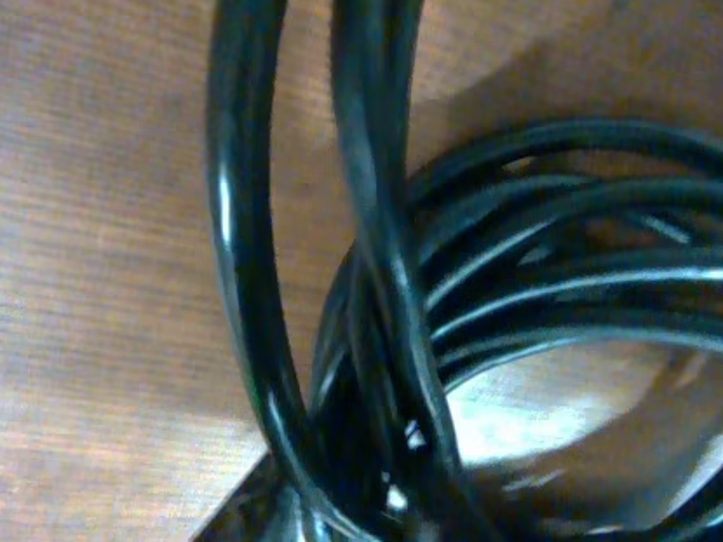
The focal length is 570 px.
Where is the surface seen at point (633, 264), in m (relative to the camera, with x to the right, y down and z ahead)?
(0.043, -0.001, 0.090)

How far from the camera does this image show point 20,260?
0.278 ft

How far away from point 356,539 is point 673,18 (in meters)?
0.102

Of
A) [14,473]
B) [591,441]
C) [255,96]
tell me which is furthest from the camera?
[591,441]

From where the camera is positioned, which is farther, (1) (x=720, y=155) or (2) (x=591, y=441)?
(2) (x=591, y=441)

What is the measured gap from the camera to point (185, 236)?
0.089 m

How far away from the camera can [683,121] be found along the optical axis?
4.00 inches

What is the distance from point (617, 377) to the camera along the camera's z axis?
11.8 cm

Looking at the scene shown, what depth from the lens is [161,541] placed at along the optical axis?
0.354 feet

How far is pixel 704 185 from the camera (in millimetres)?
91

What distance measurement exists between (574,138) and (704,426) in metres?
0.082

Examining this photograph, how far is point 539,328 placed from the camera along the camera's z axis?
3.56 inches

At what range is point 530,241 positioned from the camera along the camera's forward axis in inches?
3.48

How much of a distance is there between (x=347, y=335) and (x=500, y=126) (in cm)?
4.3

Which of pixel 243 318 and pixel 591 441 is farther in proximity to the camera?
pixel 591 441

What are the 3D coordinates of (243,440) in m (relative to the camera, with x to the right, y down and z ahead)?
(-0.022, 0.031, 0.104)

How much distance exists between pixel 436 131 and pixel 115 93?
0.049m

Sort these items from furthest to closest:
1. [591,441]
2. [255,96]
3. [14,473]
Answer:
[591,441] > [14,473] > [255,96]

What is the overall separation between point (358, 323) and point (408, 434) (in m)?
0.020

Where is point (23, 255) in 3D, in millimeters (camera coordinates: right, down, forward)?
(-51, -2, 85)

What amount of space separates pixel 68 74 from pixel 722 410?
0.147m

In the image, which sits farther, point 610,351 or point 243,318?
point 610,351

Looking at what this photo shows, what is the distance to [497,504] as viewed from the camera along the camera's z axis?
0.405 ft
